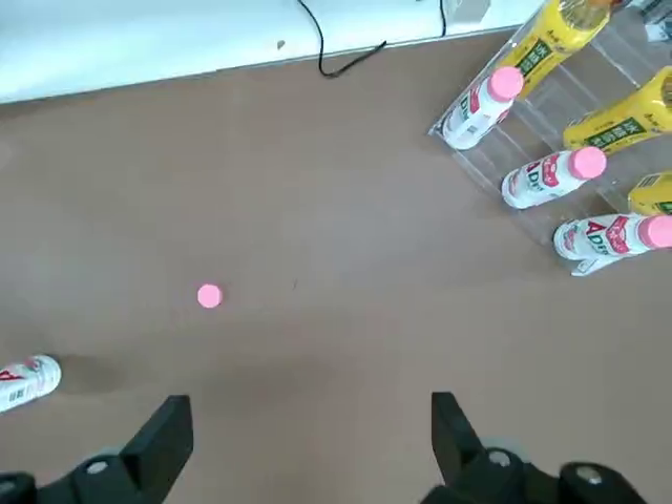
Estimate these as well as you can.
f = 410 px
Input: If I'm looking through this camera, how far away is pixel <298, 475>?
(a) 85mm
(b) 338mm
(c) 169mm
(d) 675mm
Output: (d) 675mm
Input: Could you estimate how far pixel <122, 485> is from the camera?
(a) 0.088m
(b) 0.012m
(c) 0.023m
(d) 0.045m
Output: (a) 0.088m
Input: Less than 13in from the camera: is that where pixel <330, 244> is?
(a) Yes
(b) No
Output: (b) No
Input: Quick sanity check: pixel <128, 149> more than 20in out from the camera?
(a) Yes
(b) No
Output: (a) Yes
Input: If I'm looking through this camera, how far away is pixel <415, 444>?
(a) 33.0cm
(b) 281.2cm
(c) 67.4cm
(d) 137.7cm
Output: (c) 67.4cm
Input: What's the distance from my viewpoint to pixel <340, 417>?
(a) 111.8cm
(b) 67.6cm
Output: (b) 67.6cm
